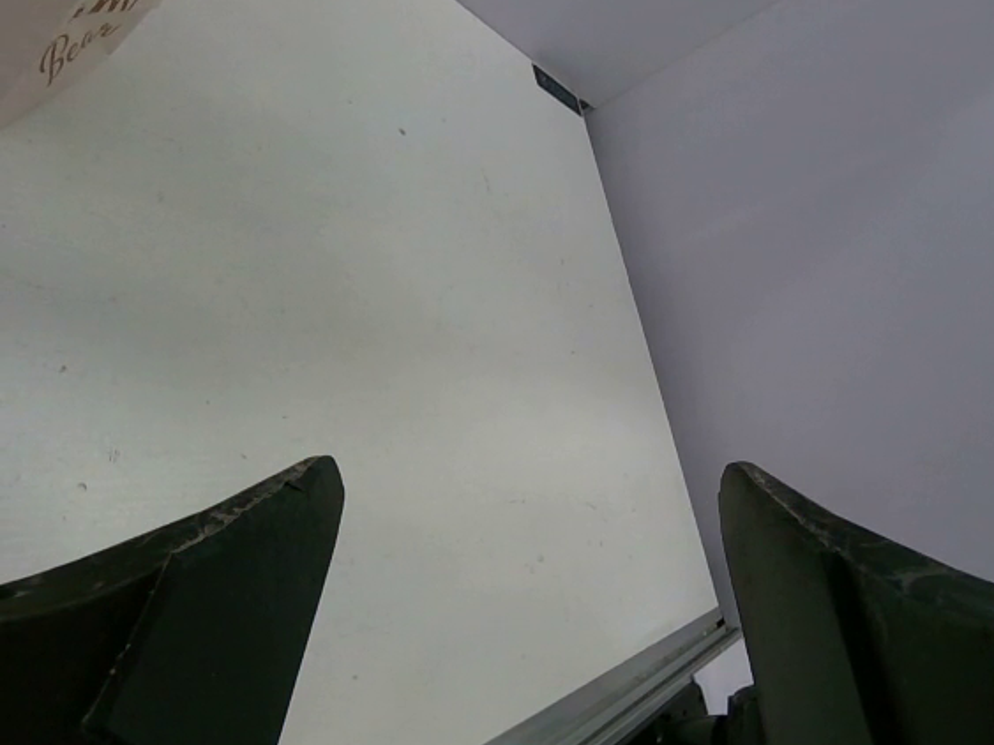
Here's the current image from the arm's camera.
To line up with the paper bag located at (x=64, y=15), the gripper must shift left.
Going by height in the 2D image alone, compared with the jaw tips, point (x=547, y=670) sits lower.
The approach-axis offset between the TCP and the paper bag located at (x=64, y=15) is 20.0 centimetres.
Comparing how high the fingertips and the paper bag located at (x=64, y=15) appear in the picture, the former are lower.
